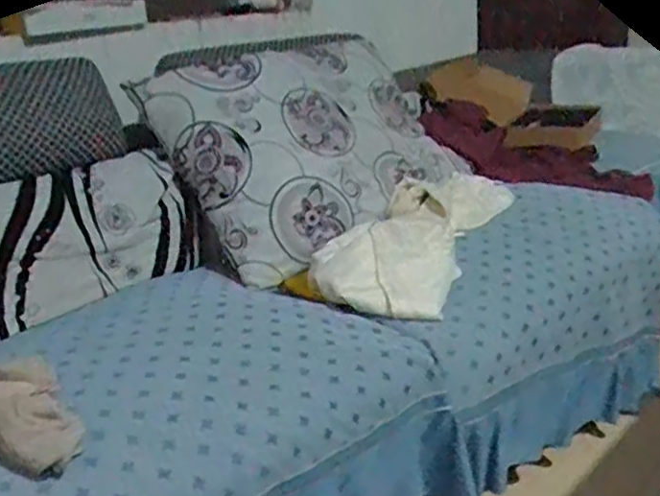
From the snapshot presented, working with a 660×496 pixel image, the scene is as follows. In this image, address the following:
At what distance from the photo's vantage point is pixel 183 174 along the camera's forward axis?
150.5 cm

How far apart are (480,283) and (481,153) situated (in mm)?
658

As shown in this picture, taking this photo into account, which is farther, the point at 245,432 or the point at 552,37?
the point at 552,37

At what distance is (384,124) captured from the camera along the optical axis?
1727mm

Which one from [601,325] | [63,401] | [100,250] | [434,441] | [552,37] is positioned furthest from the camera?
[552,37]

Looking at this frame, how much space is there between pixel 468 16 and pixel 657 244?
1248mm

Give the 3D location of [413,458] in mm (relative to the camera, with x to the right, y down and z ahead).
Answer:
(142, 354, 1174)

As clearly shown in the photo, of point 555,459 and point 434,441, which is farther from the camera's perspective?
point 555,459

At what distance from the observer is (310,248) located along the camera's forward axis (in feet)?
4.868

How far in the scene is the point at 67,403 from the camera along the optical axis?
940mm

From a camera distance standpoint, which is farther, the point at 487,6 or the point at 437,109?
the point at 487,6

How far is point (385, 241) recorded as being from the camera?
54.33 inches

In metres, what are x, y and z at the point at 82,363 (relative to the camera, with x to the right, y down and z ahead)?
(-0.365, 0.170, 1.028)

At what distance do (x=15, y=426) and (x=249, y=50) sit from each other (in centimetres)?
104.8

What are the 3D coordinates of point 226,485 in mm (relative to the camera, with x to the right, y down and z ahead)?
(-135, 310, 908)

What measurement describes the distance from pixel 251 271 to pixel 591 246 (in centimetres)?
73.8

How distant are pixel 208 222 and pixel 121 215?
0.200m

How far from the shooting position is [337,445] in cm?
102.8

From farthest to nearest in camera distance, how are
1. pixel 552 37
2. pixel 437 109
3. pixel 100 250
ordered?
pixel 552 37 > pixel 437 109 > pixel 100 250

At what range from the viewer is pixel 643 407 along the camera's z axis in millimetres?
1650

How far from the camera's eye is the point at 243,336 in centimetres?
112.8

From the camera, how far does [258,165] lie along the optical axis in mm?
1475

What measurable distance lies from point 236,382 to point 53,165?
673 millimetres
